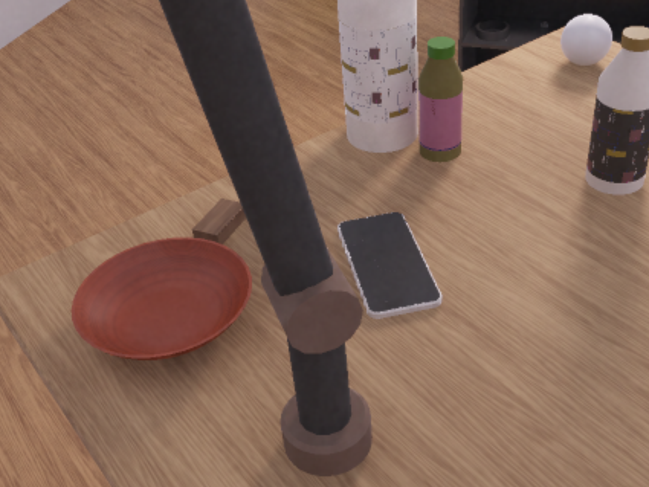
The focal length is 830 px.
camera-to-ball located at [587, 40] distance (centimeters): 108.7
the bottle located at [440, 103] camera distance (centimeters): 92.5
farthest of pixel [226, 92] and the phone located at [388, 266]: phone located at [388, 266]
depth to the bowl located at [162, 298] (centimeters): 81.6
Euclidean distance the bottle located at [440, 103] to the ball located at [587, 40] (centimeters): 29.0
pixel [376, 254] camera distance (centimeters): 83.6
